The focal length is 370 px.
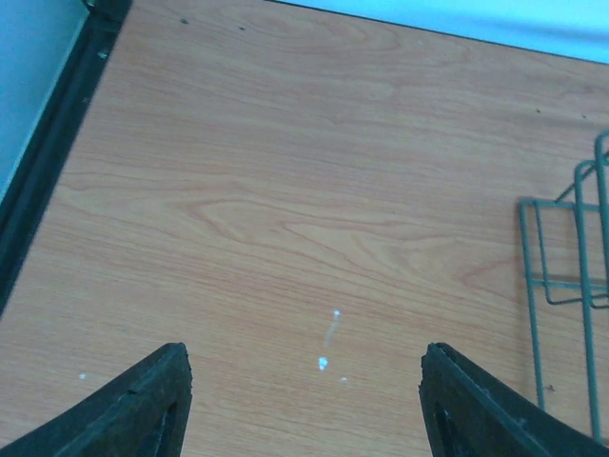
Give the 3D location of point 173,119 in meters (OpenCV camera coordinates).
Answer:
(-0.102, -0.088, 0.296)

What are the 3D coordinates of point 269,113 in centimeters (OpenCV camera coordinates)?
(-2.5, -9.3, 29.9)

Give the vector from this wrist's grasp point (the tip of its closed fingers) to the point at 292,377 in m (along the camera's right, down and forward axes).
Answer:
(-0.007, 0.063, 0.152)

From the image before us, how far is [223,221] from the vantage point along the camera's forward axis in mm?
275

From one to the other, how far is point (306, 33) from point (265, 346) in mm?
258

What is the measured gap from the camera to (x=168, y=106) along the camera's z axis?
29.9 centimetres

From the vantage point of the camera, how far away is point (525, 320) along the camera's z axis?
0.258m

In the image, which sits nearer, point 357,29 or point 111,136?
point 111,136

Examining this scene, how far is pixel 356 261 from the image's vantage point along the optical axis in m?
0.268

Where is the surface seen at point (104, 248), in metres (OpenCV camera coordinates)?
(-0.143, 0.014, 0.268)

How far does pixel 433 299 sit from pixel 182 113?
23.9 centimetres

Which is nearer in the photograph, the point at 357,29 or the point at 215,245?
the point at 215,245

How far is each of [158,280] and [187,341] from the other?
0.157 feet

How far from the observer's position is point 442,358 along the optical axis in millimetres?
81

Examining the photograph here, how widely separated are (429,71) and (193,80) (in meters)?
0.197

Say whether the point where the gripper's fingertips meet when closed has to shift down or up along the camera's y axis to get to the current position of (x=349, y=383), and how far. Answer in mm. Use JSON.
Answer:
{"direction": "down", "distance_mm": 67}

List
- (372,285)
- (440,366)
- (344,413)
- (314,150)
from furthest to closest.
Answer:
1. (314,150)
2. (372,285)
3. (344,413)
4. (440,366)

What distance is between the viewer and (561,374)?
249mm

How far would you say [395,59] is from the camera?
314mm

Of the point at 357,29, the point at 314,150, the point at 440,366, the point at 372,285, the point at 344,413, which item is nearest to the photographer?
the point at 440,366

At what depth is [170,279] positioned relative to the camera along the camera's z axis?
0.864ft

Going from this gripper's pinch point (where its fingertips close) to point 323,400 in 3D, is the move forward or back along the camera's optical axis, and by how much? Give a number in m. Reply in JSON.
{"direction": "forward", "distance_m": 0.148}

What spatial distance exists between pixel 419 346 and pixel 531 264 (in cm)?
10.4

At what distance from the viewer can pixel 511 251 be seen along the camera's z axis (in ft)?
0.889

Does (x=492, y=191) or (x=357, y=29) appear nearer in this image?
(x=492, y=191)

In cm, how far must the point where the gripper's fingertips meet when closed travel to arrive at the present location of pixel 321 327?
16.4

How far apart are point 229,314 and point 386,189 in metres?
0.147
